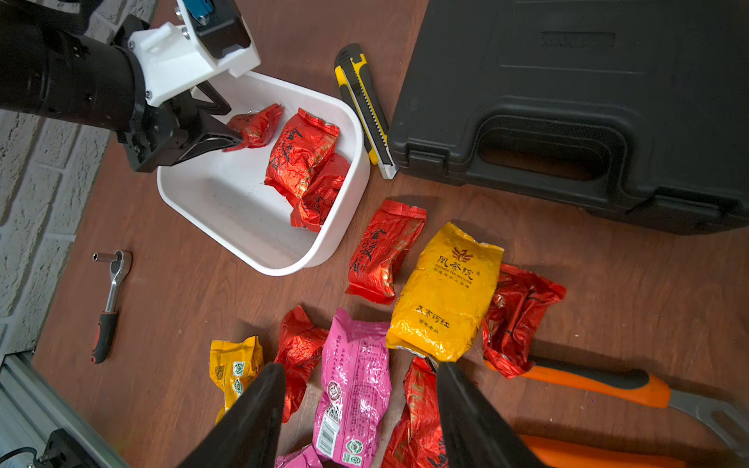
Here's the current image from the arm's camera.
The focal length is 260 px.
Question: does the gripper's pointing line pass within 3 cm of the yellow-and-black utility knife
Answer yes or no.
Answer: no

Question: For alignment with the black hard case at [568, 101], how should the TCP move sideways and vertically in the tool frame (cm)? Answer in a sentence.
Answer: In the plane perpendicular to the gripper's axis, the tool must move to align with the black hard case by 13.6 cm to the right and 8.1 cm up.

Question: I need the approach-axis distance from the fingertips to the white label. Use cm. Answer in a sentence.
Answer: The fingertips would draw level with the white label after a forward move of 6.4 cm.

Question: I need to line up with the yellow-orange foil sachet. How far sideways (cm)? Answer in a sentence.
Answer: The left/right displacement of the yellow-orange foil sachet relative to the tool tip is 6.5 cm to the right.

Question: What vertical jog, in the gripper's own frame, puts the fingertips in line with the white label (cm)? Answer in a sentence.
Answer: In the end effector frame, the vertical misalignment between the approach axis and the white label is 15.6 cm down.

Question: How far in front of the tool tip does the black hard case sit along the tool axis, ignoring sideways offset (cm)? Answer in a sentence.
Answer: The remaining forward travel before the fingers are even with the black hard case is 13.1 cm.

